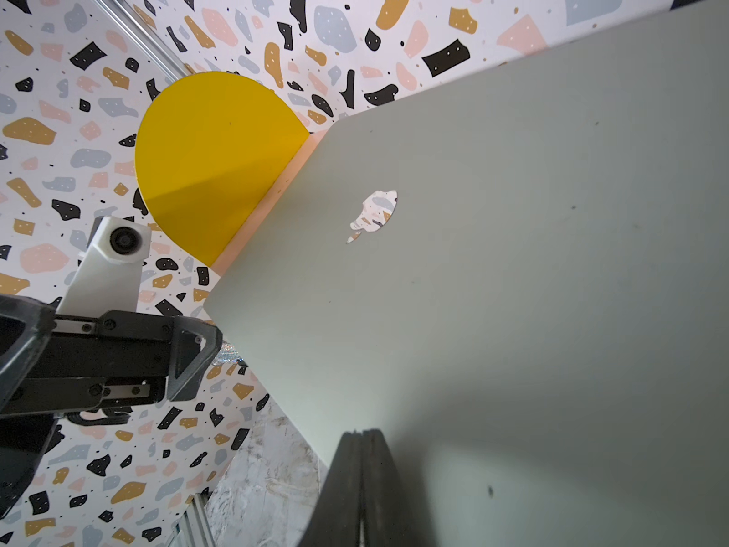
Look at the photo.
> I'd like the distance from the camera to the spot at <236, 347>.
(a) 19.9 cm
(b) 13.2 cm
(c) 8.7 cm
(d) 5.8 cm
(a)
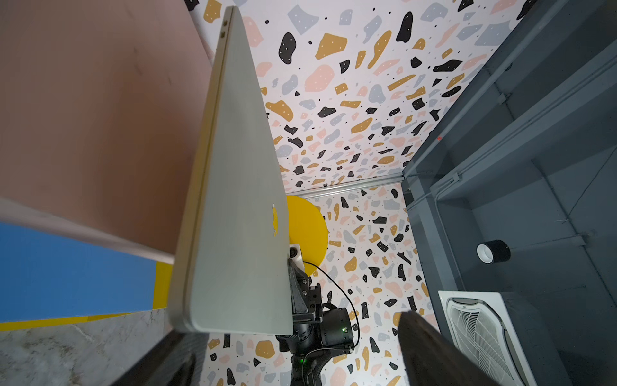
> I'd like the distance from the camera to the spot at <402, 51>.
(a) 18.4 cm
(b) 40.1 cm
(b)
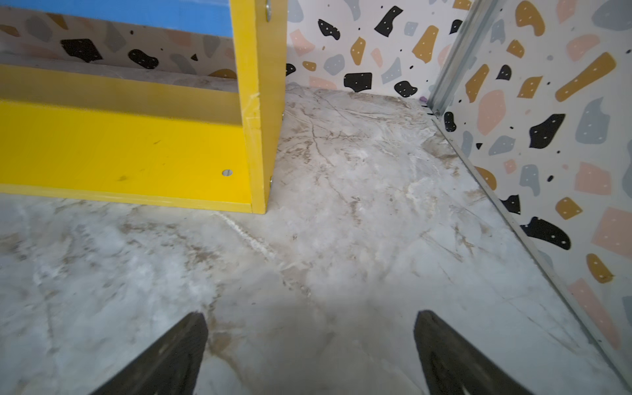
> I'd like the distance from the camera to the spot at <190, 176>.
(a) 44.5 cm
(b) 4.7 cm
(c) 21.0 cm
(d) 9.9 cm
(c)
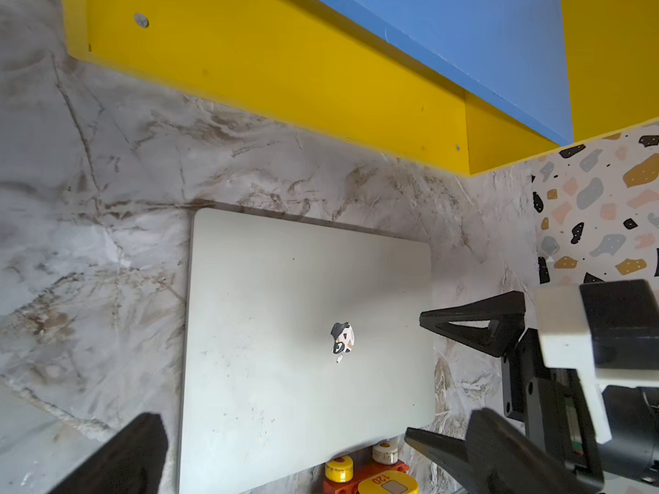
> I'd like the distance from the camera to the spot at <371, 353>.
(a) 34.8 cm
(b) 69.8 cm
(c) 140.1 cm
(a)
